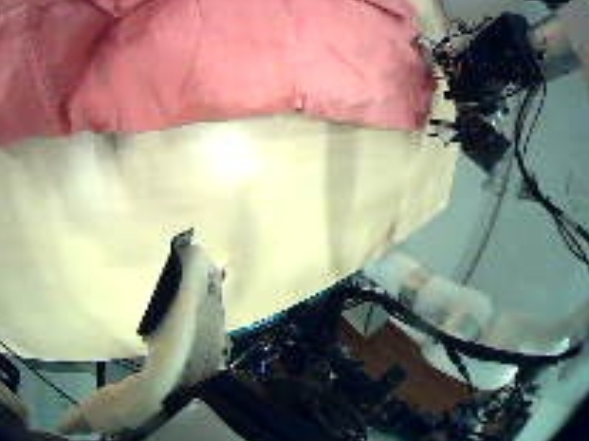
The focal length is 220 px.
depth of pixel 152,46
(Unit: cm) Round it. around 10 cm
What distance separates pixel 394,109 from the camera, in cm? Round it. around 28 cm
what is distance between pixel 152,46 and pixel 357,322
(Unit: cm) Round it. around 163 cm
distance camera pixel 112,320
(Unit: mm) around 214 mm
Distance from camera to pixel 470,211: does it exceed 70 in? nope
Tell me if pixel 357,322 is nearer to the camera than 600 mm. nope
